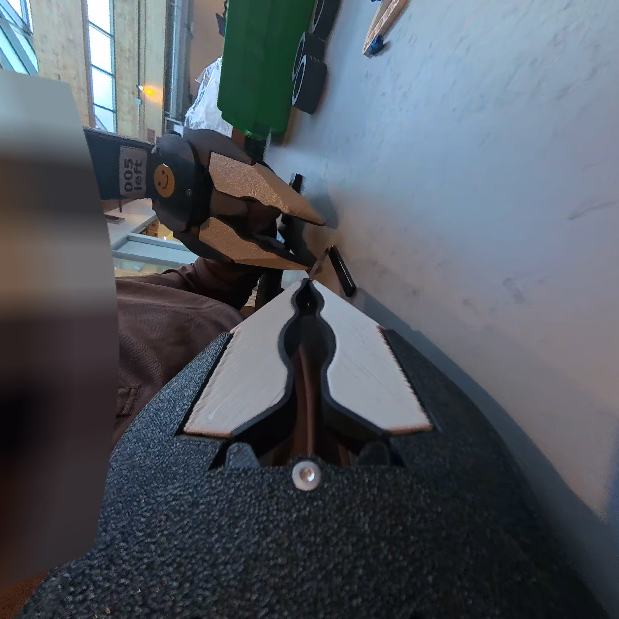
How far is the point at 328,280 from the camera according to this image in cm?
19.1

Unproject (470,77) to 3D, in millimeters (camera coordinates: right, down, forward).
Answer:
(60, -86, 97)

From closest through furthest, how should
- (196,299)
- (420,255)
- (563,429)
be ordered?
(563,429)
(420,255)
(196,299)

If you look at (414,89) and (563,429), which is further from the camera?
(414,89)

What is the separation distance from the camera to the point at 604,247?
0.188ft

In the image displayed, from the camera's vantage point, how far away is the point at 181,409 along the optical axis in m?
0.068

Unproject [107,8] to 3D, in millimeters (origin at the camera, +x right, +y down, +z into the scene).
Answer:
(-3543, -5293, 4562)

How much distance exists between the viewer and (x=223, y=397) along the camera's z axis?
0.236 feet

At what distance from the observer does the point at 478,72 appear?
0.094 m

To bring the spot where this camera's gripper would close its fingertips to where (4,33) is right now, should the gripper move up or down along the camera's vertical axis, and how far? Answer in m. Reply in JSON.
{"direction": "up", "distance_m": 4.294}

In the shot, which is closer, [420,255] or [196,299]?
[420,255]

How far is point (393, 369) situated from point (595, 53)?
3.69 inches

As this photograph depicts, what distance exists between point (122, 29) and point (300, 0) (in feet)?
23.859

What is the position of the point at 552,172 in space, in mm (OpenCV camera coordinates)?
(64, -36, 68)

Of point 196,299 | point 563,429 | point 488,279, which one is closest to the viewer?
point 563,429

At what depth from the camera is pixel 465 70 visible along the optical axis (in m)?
0.099

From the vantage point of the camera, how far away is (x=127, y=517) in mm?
49

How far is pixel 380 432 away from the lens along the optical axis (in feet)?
0.209

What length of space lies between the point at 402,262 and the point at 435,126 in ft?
0.190

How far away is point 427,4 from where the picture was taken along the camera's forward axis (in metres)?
0.126

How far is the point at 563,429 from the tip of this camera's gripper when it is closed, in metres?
0.118

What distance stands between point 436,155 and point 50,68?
6.158m

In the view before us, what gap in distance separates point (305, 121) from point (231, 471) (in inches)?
14.34

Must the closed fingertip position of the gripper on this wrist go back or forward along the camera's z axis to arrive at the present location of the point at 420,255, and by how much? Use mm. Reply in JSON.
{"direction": "back", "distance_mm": 44}

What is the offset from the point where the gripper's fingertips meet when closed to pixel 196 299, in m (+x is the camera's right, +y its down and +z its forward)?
(-0.161, 0.000, 0.219)

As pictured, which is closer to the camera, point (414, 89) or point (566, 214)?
point (566, 214)

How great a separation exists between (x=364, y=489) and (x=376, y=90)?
0.206 meters
